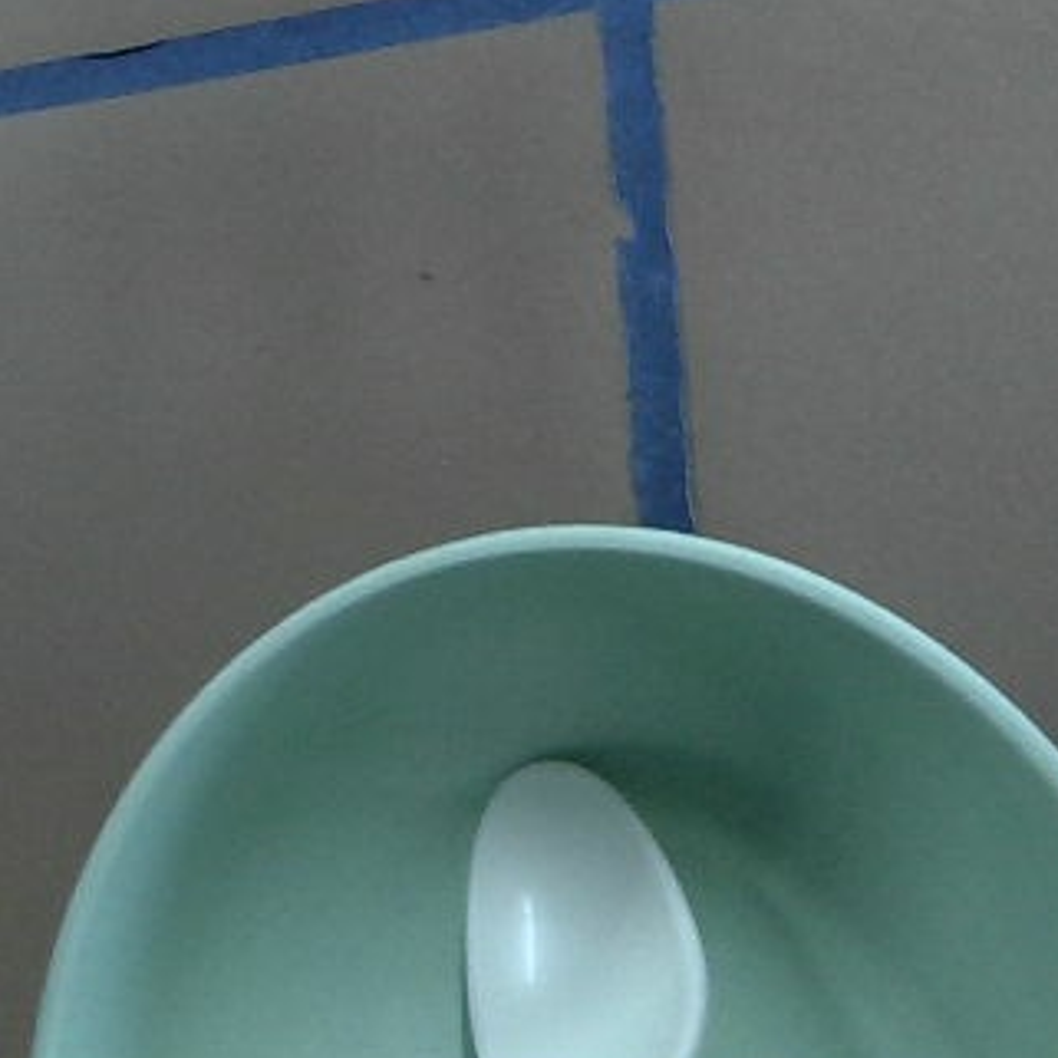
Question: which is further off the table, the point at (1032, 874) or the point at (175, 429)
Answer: It's the point at (1032, 874).

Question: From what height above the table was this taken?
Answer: It's 23.7 cm up.

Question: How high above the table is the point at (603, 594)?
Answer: Its height is 4.6 cm.

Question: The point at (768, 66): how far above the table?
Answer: It's 0.0 cm up.

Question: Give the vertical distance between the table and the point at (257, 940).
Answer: It's 3.1 cm up.

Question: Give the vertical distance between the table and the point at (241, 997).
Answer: It's 3.1 cm up.

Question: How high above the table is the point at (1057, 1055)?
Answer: Its height is 3.1 cm.

